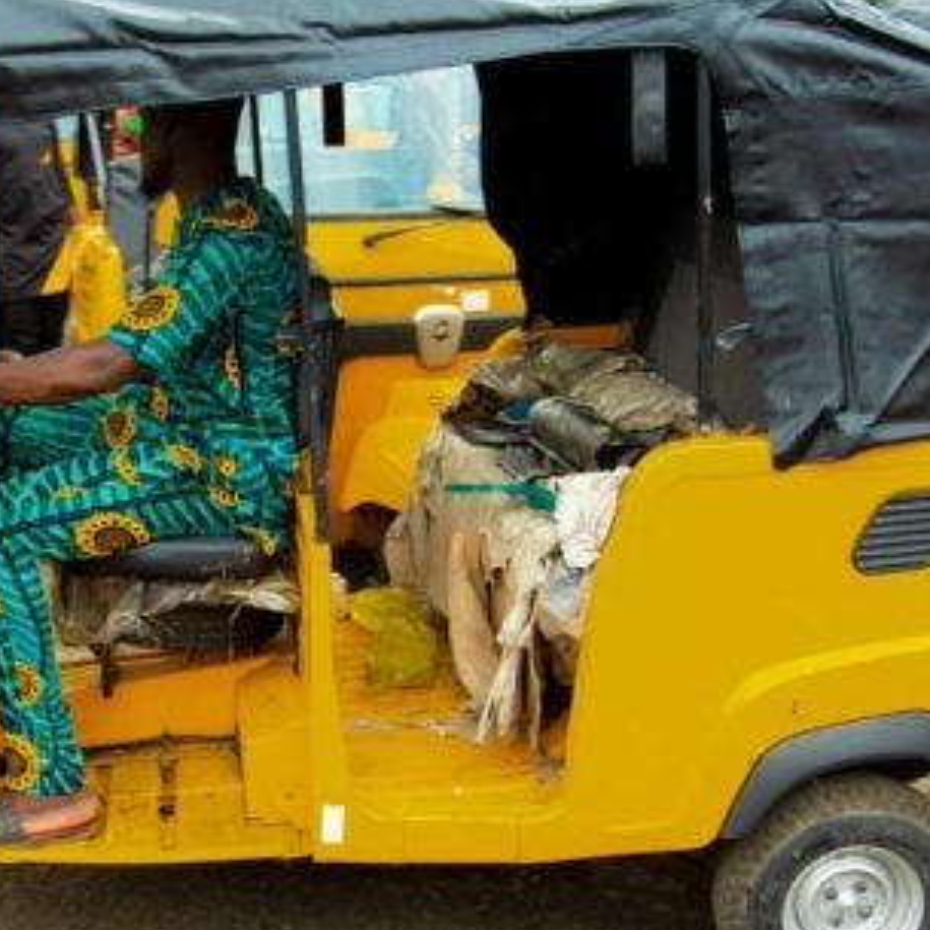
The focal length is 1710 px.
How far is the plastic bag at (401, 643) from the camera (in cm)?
437.9
